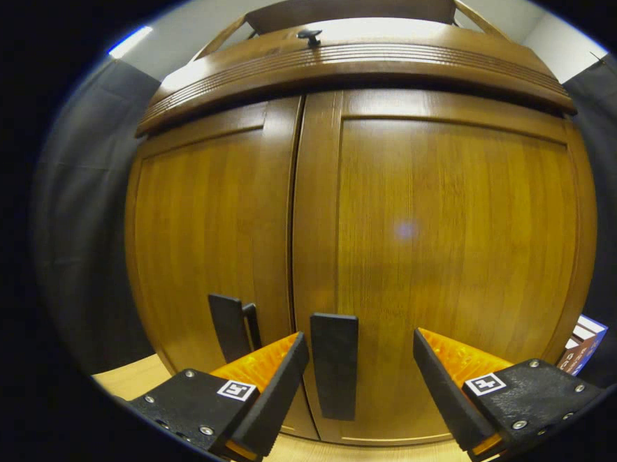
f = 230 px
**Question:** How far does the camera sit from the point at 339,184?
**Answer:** Approx. 0.163m.

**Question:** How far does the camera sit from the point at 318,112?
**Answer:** Approx. 0.169m.

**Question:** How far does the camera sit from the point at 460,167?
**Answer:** Approx. 0.132m.

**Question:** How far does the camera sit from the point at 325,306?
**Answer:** Approx. 0.168m.

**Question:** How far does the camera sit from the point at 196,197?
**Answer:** Approx. 0.209m.

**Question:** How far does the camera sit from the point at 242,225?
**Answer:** Approx. 0.191m.

